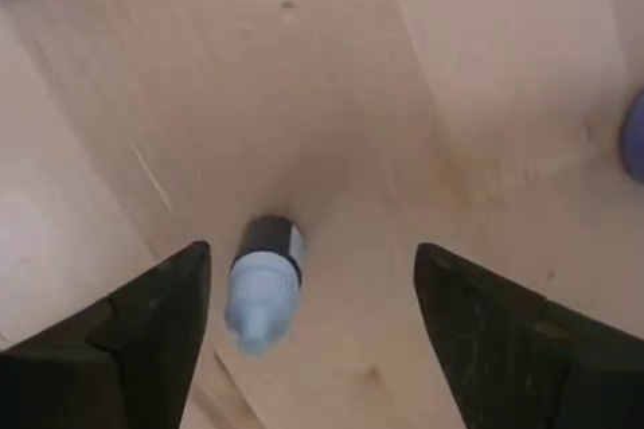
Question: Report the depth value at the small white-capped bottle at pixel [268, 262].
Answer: Its depth is about 10.0 cm.

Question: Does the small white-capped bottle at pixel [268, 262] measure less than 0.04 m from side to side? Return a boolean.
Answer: True

